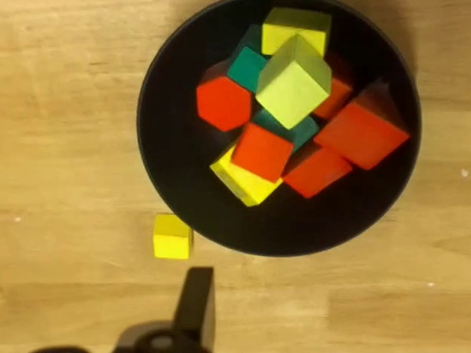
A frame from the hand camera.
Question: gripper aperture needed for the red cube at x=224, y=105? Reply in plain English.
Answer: A gripper closing on the red cube at x=224, y=105 needs an opening of about 3.5 centimetres.

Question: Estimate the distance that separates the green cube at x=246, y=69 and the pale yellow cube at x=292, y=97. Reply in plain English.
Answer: The 3D distance between the green cube at x=246, y=69 and the pale yellow cube at x=292, y=97 comes to 4.4 centimetres.

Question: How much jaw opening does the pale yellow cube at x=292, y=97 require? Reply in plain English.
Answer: Edge to edge, the pale yellow cube at x=292, y=97 spans 4.4 centimetres.

